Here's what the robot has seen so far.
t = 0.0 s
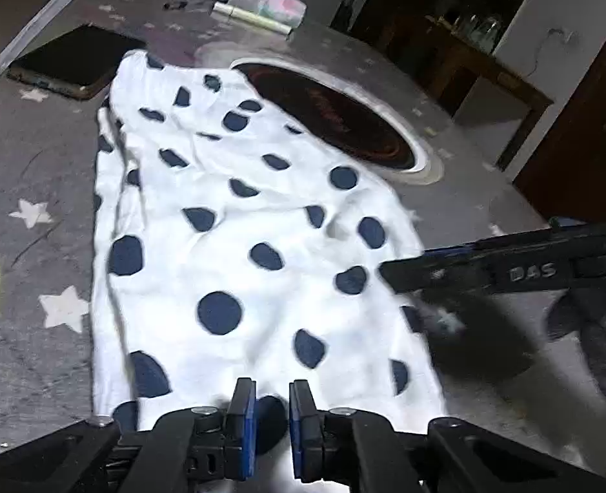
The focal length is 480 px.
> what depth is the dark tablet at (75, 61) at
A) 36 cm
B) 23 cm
A) 36 cm
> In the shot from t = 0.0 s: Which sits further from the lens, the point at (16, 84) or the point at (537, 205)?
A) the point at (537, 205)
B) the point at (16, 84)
A) the point at (537, 205)
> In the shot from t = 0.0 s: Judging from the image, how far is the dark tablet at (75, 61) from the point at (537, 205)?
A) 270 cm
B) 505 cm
A) 270 cm
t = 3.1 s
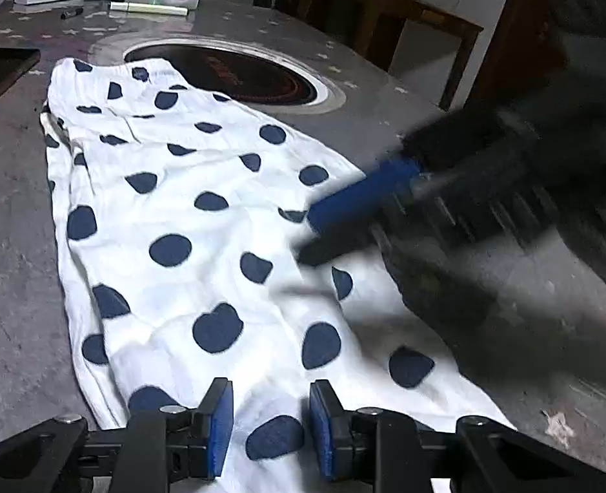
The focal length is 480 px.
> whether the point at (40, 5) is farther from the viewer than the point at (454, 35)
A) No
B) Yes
A) No
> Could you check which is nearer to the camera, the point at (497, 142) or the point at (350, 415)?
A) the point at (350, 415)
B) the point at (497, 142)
A) the point at (350, 415)
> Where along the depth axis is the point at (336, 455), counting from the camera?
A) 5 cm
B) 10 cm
B) 10 cm
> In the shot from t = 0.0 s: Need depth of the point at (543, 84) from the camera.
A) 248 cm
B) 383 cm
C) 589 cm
A) 248 cm
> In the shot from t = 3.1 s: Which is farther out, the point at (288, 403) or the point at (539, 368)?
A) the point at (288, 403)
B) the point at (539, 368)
B) the point at (539, 368)
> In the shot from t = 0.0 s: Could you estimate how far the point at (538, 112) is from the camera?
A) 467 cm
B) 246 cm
B) 246 cm
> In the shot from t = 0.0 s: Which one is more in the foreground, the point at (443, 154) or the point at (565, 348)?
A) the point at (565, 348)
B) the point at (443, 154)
A) the point at (565, 348)
